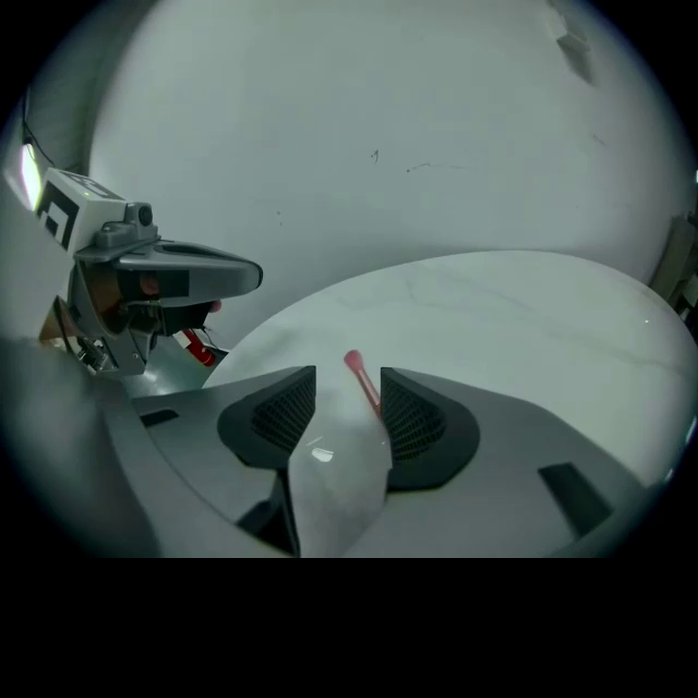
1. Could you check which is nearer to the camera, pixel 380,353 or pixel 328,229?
Pixel 380,353.
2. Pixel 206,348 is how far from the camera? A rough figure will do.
86 cm.
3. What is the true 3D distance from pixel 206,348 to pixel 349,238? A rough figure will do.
116 cm.
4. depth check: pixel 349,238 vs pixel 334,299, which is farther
Pixel 349,238.
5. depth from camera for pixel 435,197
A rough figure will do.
28 cm.
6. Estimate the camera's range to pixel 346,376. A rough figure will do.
18 cm.
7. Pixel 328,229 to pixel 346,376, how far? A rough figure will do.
31 cm.
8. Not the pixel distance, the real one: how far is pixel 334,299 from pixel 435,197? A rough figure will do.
28 cm.
